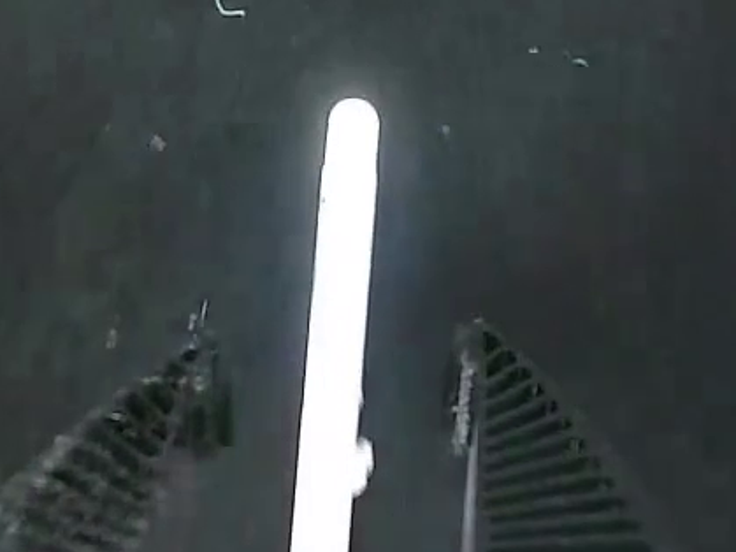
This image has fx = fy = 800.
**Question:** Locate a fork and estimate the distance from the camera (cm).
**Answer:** There isn't a fork in this view.

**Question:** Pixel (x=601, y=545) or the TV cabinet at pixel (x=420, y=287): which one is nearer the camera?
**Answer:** I'd need a view that shows the TV cabinet, and this one doesn't.

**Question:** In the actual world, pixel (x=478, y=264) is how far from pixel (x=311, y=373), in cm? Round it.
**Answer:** 5 centimeters

